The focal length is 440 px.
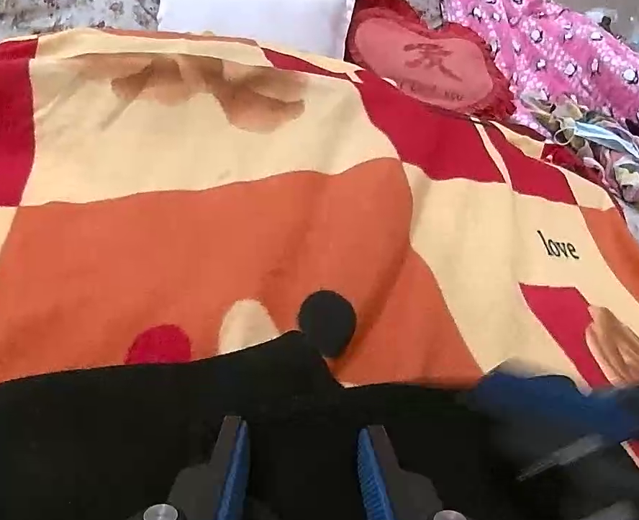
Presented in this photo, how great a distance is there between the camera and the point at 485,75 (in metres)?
0.93

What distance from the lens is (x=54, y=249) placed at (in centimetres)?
19.0

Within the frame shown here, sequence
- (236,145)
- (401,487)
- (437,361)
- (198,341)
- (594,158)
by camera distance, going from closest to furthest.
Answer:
1. (401,487)
2. (198,341)
3. (437,361)
4. (236,145)
5. (594,158)

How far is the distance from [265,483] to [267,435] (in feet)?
0.05

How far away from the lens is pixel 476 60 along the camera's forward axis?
0.94 meters

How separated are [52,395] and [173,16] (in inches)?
31.23

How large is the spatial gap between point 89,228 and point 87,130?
0.09 metres

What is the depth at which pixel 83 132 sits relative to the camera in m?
0.25

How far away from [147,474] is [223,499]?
0.03 metres

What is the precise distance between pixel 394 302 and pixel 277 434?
0.12m

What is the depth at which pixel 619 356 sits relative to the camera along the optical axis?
0.26m

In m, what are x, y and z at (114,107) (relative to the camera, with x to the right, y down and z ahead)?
(-0.134, -0.107, 0.264)

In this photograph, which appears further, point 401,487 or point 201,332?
point 201,332

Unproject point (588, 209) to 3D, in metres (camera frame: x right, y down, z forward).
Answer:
(0.296, -0.067, 0.425)

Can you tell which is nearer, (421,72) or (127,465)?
(127,465)

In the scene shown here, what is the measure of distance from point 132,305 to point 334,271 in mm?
95

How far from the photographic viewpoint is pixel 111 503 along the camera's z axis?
0.289 ft

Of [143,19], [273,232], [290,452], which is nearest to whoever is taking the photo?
[290,452]

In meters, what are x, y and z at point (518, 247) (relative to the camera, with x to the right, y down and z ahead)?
(0.152, -0.014, 0.316)

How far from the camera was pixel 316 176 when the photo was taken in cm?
27.4

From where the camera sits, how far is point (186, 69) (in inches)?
11.35

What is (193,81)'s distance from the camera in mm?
289

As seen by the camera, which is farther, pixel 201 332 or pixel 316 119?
pixel 316 119
